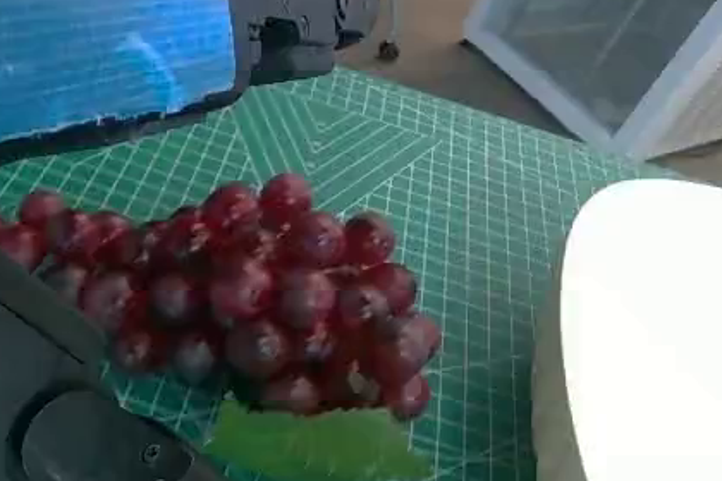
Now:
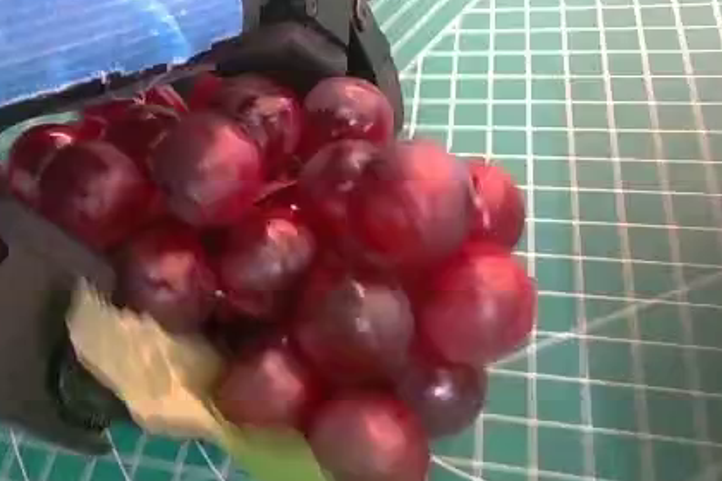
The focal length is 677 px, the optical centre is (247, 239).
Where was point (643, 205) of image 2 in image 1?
[476, 314]
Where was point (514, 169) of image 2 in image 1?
[414, 276]
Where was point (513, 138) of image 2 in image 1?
[414, 259]
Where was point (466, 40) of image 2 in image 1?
[394, 192]
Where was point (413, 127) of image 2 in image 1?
hidden
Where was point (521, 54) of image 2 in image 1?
[423, 211]
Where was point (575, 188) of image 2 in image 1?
[444, 295]
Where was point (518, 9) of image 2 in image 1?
[424, 183]
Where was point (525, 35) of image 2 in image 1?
[426, 200]
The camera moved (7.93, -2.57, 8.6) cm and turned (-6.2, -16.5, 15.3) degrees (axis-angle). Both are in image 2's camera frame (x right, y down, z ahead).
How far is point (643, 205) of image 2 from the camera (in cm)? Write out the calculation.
Match in image 1: (476, 314)
Lens distortion: small
With the camera's turn undone = (476, 314) rotated by (6.2, 16.5, -15.3) degrees = (726, 145)
Disparity in x = 726 − 643 = 83 px
Pixels from centre = 726 − 247 = 479 px
Depth = (focal length × move right − pixels from centre × move ahead) ÷ disparity = (677 × 7.93 − 479 × 8.6) ÷ 83 = (5368.61 − 4119.4) ÷ 83 = 1249.21 ÷ 83 = 15.1 cm
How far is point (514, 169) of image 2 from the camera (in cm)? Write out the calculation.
Match in image 1: (414, 276)
Lens distortion: small
With the camera's turn undone = (414, 276) rotated by (6.2, 16.5, -15.3) degrees = (636, 123)
Disparity in x = 636 − 514 = 122 px
Pixels from centre = 636 − 247 = 389 px
Depth = (focal length × move right − pixels from centre × move ahead) ÷ disparity = (677 × 7.93 − 389 × 8.6) ÷ 122 = (5368.61 − 3345.4) ÷ 122 = 2023.21 ÷ 122 = 16.6 cm
